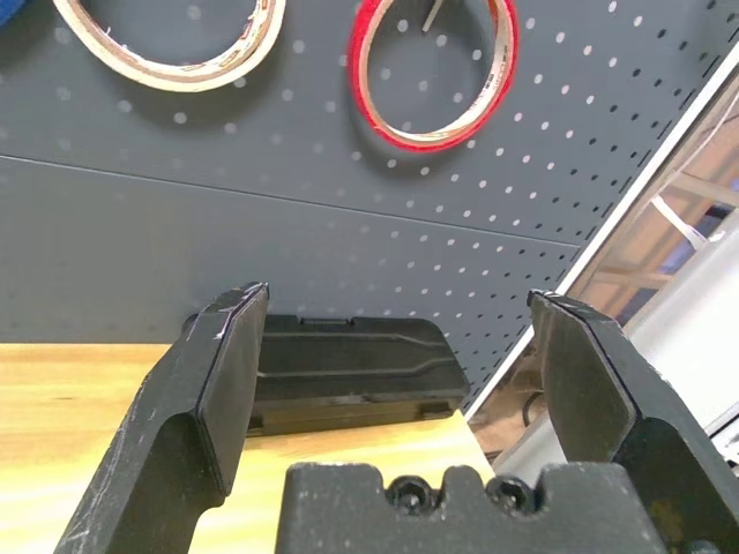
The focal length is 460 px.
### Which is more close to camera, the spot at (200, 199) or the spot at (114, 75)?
The spot at (114, 75) is closer to the camera.

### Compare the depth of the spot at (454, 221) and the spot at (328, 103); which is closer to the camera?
Should be the spot at (328, 103).

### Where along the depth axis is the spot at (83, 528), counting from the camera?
It's 6.0cm away.

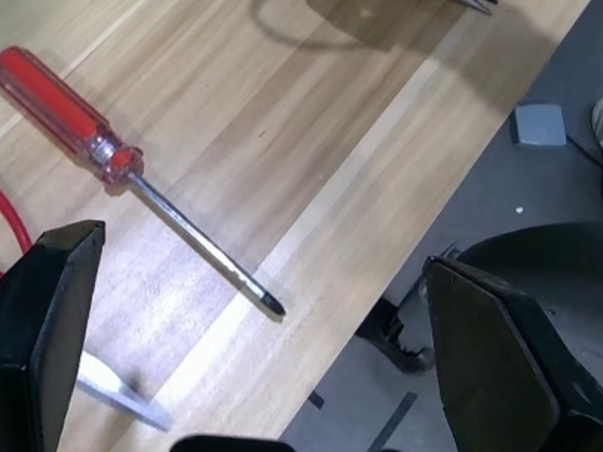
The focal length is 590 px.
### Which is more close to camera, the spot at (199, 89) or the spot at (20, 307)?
The spot at (20, 307) is closer to the camera.

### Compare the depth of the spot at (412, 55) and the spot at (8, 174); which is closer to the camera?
Should be the spot at (8, 174).

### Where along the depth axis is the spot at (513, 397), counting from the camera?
It's 9.3cm away.

